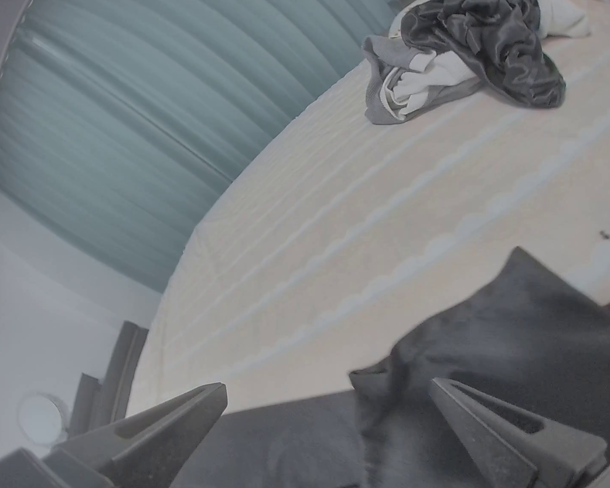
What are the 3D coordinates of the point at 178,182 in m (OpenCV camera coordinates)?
(-0.915, -0.463, 1.487)

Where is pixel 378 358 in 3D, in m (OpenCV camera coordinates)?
(0.050, 0.078, 0.134)

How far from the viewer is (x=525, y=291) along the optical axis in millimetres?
87

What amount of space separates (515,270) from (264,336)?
24.2 cm

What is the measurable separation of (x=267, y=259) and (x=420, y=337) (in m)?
0.26

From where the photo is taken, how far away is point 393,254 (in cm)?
17.7

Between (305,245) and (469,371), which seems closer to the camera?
(469,371)

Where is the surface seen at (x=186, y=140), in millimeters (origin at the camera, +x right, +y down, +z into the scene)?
(-777, -697, 1325)

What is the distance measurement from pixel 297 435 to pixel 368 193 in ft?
0.82

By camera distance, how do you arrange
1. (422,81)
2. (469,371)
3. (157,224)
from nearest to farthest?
(469,371), (422,81), (157,224)

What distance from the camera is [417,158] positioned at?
8.87 inches

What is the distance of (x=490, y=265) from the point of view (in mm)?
113

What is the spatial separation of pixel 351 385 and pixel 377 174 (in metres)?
0.23

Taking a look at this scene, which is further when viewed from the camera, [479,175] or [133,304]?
[133,304]

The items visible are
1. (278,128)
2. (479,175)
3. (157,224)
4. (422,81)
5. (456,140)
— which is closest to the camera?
(479,175)

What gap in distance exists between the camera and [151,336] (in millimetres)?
761

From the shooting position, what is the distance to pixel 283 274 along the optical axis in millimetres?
283

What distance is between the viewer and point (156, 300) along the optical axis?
2.09 metres

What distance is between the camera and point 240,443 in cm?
16.1

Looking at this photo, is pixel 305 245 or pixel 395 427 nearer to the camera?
pixel 395 427

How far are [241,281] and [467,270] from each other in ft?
1.07

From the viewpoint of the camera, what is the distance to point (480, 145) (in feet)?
0.55

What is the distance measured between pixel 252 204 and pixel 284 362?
469 mm
